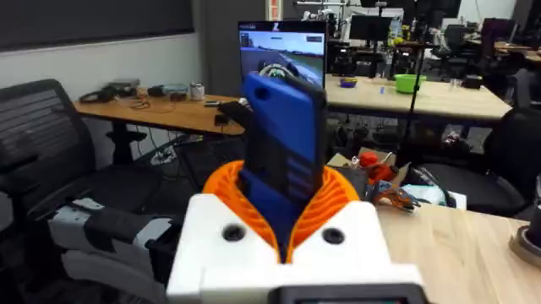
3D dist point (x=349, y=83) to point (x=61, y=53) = 2.03m
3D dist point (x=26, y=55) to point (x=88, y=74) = 0.38m
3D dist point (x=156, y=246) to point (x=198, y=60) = 3.11m
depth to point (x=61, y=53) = 1.93m
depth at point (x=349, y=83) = 2.51m
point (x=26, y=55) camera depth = 1.76m
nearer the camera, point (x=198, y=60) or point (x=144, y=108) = Point (x=144, y=108)
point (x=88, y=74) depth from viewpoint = 2.11m
